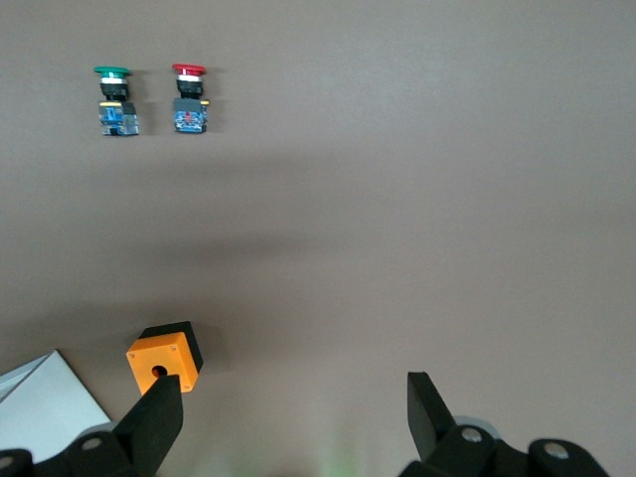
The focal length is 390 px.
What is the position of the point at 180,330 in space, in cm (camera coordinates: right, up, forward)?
(-20.5, -13.2, 56.1)

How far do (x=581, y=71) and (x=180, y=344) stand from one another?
0.640m

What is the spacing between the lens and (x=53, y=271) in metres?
0.546

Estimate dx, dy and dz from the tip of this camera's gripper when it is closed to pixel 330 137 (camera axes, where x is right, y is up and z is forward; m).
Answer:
(0.024, 0.193, 0.337)

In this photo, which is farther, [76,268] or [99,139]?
[76,268]

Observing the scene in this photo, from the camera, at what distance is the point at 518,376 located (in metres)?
0.621

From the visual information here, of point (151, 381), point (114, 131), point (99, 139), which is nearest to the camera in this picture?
point (114, 131)

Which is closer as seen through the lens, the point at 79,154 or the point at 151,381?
the point at 79,154

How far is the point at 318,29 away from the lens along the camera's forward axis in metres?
0.462

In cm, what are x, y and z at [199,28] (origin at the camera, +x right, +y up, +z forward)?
(-14.6, 25.5, 45.9)

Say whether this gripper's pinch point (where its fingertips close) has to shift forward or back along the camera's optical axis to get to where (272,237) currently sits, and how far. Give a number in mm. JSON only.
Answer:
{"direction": "forward", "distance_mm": 376}

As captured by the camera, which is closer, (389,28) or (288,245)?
(389,28)

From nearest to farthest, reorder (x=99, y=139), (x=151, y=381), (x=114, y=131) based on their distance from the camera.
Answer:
(x=114, y=131), (x=99, y=139), (x=151, y=381)

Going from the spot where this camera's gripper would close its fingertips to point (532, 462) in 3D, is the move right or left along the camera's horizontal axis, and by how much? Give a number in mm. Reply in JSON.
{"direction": "right", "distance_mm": 64}

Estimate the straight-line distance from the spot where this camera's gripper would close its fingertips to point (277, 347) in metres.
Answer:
0.445

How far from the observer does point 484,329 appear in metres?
0.593

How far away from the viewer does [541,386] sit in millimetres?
628

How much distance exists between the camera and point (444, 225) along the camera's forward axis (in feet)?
1.774

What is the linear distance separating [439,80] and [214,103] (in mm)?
287

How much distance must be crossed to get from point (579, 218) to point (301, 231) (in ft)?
1.299

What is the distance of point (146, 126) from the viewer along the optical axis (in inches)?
19.35

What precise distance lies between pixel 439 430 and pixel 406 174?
438 mm

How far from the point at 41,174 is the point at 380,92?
457 mm

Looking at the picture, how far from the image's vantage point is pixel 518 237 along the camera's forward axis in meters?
0.549

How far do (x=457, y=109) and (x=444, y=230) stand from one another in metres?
0.162

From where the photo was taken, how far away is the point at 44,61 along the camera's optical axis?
0.464m

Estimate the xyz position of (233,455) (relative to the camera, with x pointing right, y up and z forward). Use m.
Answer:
(-0.150, -0.372, 0.658)
